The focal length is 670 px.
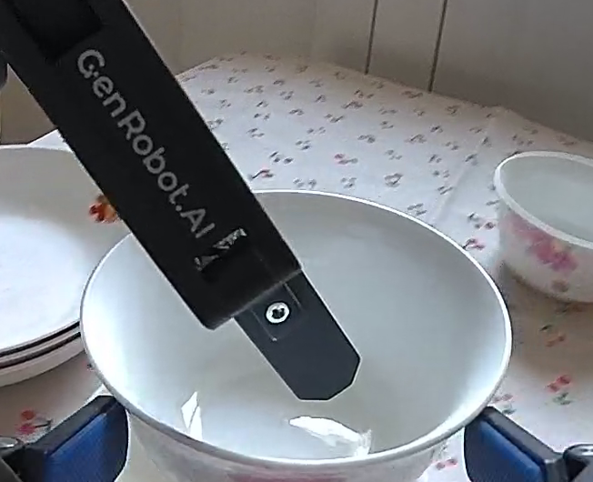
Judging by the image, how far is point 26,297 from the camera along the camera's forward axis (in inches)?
12.78

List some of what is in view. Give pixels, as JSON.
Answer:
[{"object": "smaller flowered white bowl", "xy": [585, 225]}]

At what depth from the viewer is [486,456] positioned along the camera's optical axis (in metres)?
0.120

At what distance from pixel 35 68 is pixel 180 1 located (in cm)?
90.7

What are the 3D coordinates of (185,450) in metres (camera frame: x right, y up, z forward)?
(-0.021, -0.039, 0.122)

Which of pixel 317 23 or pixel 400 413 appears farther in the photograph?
pixel 317 23

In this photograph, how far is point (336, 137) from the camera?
0.527 m

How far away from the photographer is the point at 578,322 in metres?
0.351

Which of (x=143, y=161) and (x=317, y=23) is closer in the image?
(x=143, y=161)

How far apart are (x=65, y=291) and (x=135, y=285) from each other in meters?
0.189

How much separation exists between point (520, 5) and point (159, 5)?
51.9cm

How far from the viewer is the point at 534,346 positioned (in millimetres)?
334

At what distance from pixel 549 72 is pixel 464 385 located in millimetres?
684

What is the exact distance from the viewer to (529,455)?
107mm

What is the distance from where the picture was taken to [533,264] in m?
0.353

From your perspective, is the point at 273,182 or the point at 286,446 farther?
the point at 273,182

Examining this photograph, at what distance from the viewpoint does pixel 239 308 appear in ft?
0.355

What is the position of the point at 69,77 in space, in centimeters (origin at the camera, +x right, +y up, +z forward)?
(-3.2, 2.3, 9.1)
